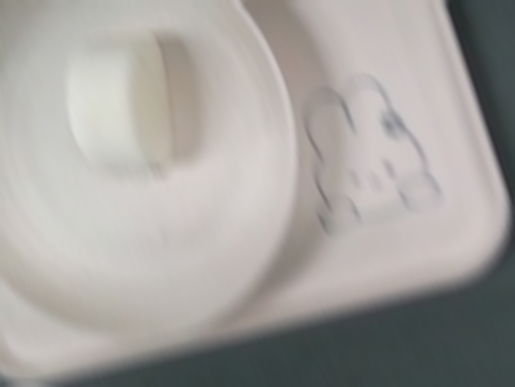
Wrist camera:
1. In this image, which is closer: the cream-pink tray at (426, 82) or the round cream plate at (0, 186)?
the cream-pink tray
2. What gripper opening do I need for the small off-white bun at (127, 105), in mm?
approx. 47 mm
